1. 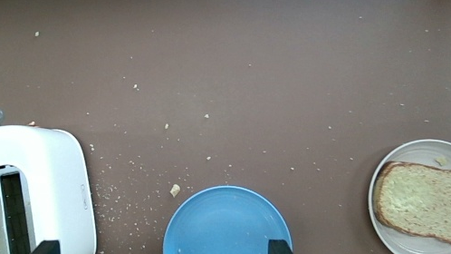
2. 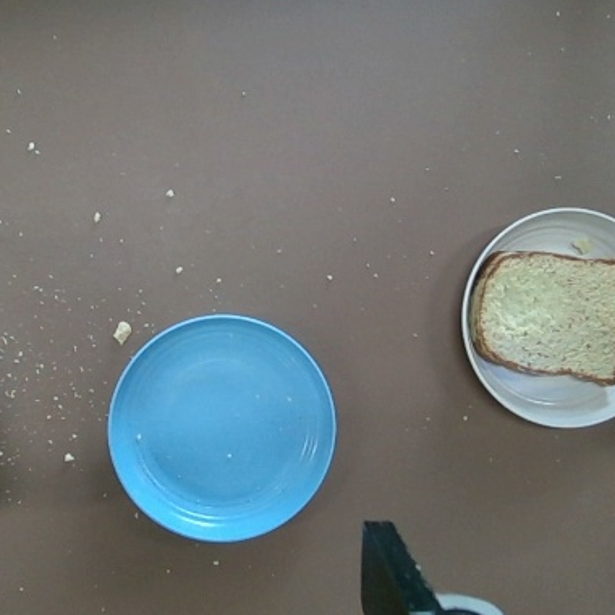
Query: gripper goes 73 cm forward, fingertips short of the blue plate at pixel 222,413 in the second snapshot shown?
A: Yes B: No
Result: B
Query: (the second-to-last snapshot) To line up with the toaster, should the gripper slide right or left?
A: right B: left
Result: B
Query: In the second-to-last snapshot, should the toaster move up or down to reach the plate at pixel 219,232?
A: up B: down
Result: B
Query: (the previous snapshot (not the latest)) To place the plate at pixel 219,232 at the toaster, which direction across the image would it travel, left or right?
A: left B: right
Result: A
